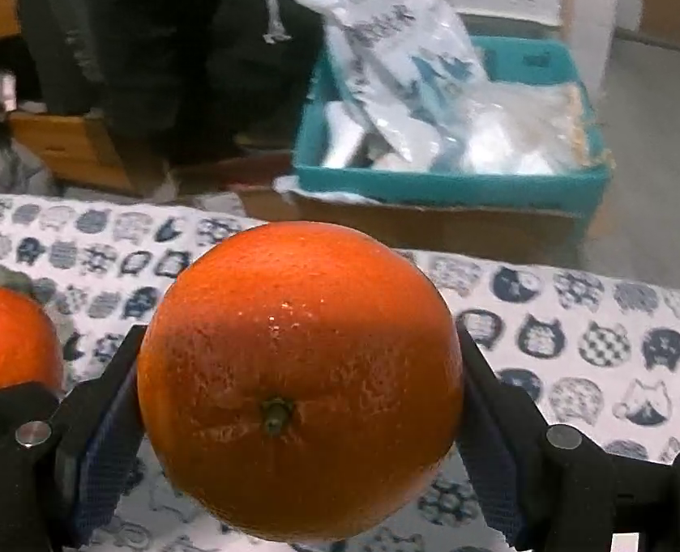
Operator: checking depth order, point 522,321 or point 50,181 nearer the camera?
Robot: point 522,321
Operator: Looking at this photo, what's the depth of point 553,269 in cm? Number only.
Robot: 38.0
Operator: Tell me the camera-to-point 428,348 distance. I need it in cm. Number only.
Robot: 8.5
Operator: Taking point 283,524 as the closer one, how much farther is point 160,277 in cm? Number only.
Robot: 32.5
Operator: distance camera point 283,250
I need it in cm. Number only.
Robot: 8.9
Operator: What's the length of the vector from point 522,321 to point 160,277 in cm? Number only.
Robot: 29.6
